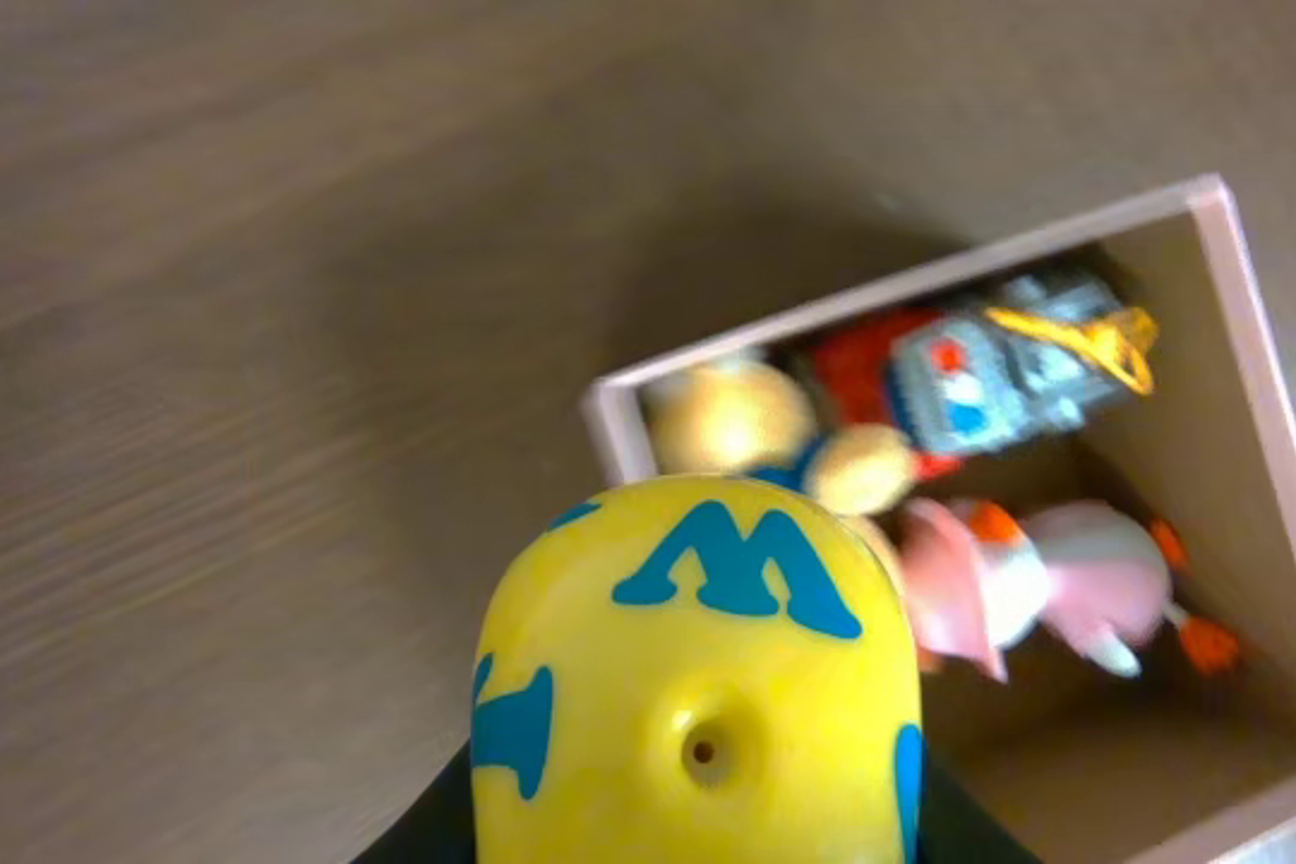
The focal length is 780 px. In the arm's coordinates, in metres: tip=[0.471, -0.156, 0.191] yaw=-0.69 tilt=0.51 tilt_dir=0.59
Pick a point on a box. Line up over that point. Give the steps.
Box: pixel (1162, 766)
Spot straight below the gripper: (695, 709)
Gap right in the picture ~ 0.192 m
Gap up in the picture ~ -0.076 m
Picture right, in the arm's axes = (cos(yaw), sin(yaw)) = (cos(-0.69), sin(-0.69)) = (0.771, -0.637)
Picture up, in the arm's axes = (-sin(yaw), cos(yaw)) = (0.637, 0.771)
Move = gap right * picture right + gap up * picture up = 0.192 * (0.771, -0.637) + (-0.076) * (0.637, 0.771) = (0.100, -0.181) m
New position = tip + move = (0.471, -0.156) + (0.100, -0.181) = (0.571, -0.337) m
Length of the move = sqrt(0.100**2 + (-0.181)**2) = 0.207 m
Lined up to begin with (within 0.02 m)? 0.207 >= 0.02, so no
